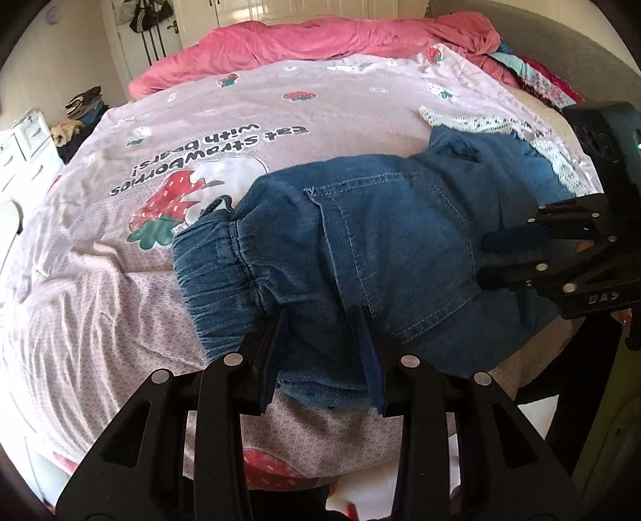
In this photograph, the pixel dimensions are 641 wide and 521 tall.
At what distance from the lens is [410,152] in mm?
246

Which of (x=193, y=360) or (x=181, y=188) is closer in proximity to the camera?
(x=193, y=360)

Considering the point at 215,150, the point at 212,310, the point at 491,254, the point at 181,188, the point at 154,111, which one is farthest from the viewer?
the point at 154,111

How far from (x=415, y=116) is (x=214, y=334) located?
0.373 metres

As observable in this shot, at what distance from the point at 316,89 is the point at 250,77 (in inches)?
7.94

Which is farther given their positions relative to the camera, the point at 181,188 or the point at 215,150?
the point at 215,150

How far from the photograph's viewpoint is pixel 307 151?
0.247 metres

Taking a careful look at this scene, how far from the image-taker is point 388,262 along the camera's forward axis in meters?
0.132

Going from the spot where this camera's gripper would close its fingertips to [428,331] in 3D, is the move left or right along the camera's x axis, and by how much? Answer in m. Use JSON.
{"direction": "right", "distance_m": 0.059}

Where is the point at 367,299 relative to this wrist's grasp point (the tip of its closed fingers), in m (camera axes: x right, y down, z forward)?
(0.024, -0.013, -0.008)

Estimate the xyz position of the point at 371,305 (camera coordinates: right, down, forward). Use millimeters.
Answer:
(26, 25, 122)

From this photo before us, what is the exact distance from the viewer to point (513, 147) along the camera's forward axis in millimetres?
220

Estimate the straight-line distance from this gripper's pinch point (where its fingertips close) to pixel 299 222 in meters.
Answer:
0.054

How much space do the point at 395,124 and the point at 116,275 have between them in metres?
0.357

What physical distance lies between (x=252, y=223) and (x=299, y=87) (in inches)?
15.74

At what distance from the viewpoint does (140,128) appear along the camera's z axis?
0.333 m

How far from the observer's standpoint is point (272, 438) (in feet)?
0.349

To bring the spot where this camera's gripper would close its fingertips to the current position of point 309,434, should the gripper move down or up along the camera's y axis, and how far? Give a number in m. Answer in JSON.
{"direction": "down", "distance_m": 0.062}

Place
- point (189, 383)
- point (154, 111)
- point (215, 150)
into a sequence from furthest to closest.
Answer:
1. point (154, 111)
2. point (215, 150)
3. point (189, 383)

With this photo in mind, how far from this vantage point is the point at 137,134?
0.325 m

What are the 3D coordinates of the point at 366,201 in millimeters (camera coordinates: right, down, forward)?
(28, -33, 145)

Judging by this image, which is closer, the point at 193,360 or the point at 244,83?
the point at 193,360

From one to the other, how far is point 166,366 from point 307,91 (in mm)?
451

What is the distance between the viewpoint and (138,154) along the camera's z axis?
277 millimetres

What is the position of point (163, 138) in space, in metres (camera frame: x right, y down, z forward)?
(-0.243, -0.181, 0.294)

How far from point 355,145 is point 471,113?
287mm

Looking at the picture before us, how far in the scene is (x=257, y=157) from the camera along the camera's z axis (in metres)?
0.247
